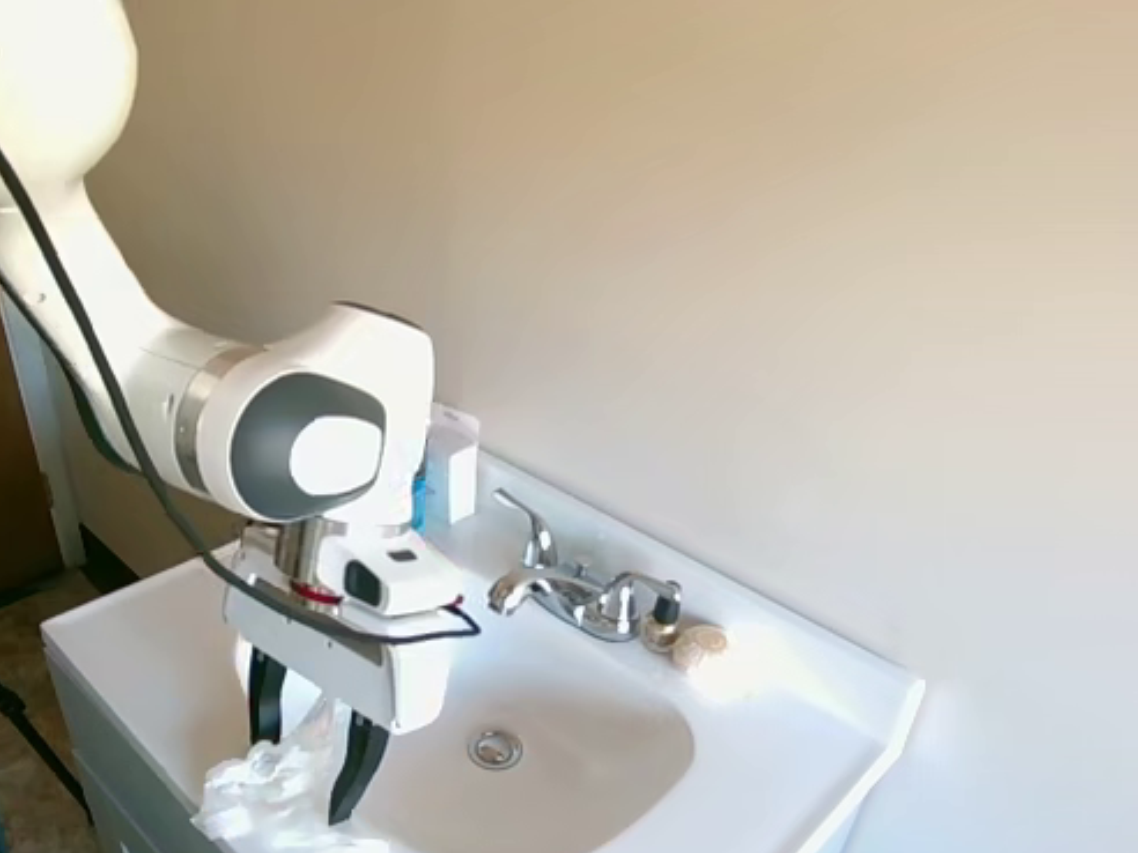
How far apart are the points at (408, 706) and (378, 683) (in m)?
0.028
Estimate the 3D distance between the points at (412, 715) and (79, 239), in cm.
32.9
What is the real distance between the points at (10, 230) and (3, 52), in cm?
12.4
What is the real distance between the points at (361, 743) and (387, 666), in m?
0.068
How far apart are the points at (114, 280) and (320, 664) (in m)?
0.272
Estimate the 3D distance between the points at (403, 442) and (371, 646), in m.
0.132
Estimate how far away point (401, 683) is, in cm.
55.7
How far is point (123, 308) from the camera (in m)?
0.510
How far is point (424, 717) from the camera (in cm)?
57.6
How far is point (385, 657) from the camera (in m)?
0.570
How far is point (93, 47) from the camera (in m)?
0.328
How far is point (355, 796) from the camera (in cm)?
63.1
